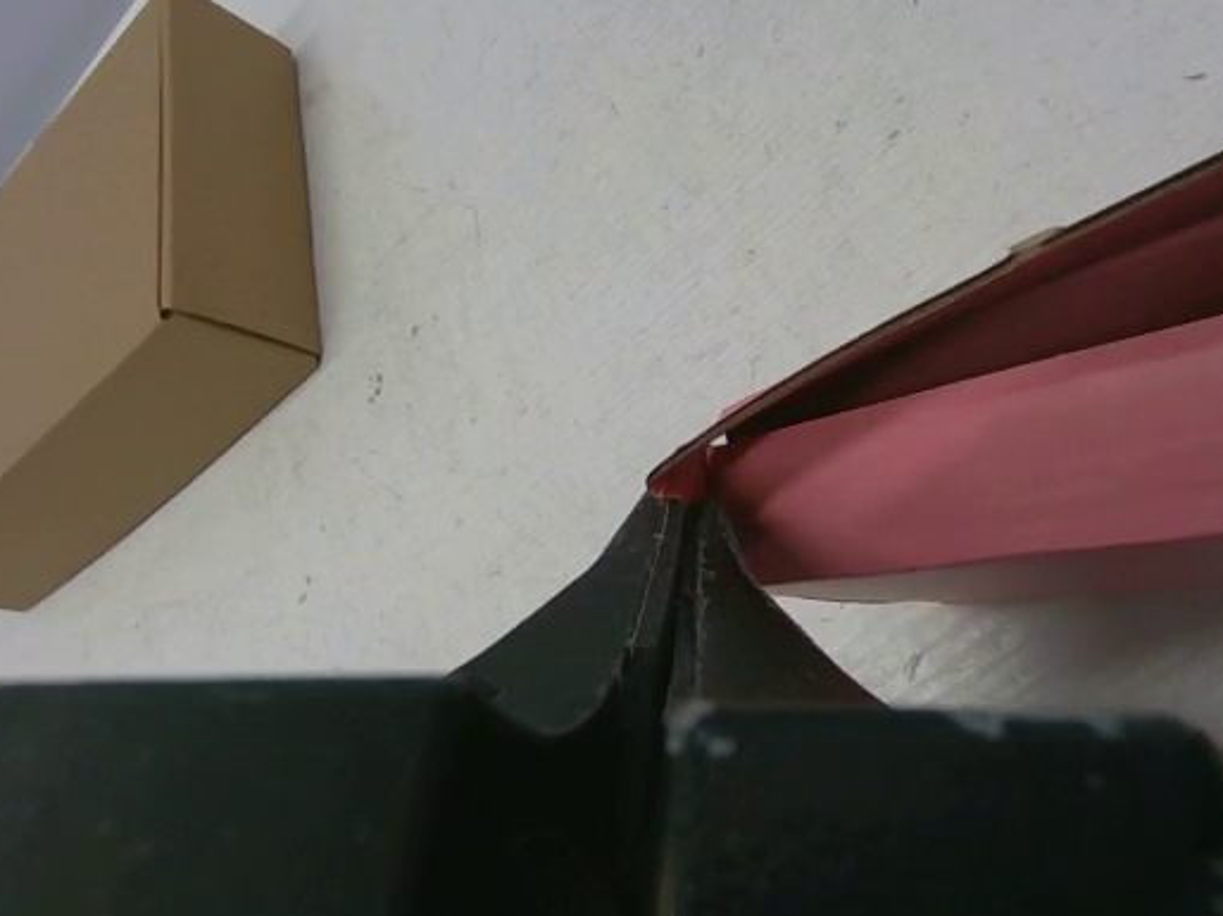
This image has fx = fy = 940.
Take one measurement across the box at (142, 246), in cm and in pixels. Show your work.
True size ≈ 22.2 cm
Edges: (142, 10), (142, 519)
Apparent size = 519 - 10 = 509 px
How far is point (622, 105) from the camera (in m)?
0.297
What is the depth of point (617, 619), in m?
0.093
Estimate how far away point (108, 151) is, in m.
0.386
